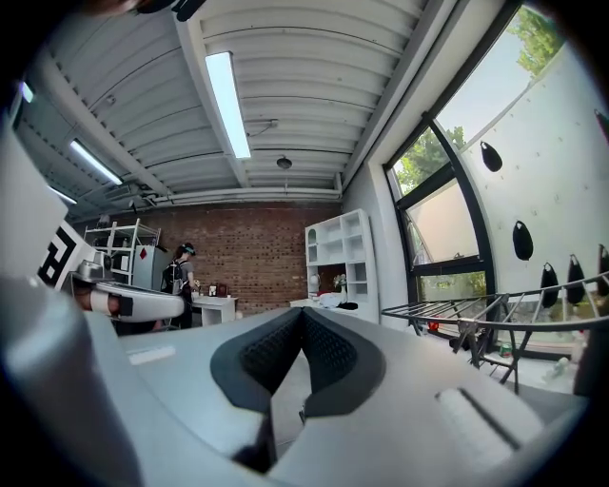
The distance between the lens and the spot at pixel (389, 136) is 136 cm.
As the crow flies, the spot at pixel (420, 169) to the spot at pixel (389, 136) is 54 cm.
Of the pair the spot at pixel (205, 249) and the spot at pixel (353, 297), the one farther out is the spot at pixel (205, 249).
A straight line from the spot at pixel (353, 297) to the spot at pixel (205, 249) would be 266 cm long.
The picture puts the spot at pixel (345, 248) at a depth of 185 cm.
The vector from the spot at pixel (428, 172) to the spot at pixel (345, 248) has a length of 135 cm.
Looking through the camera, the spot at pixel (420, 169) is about 131 cm away.
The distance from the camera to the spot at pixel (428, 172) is 120 cm.
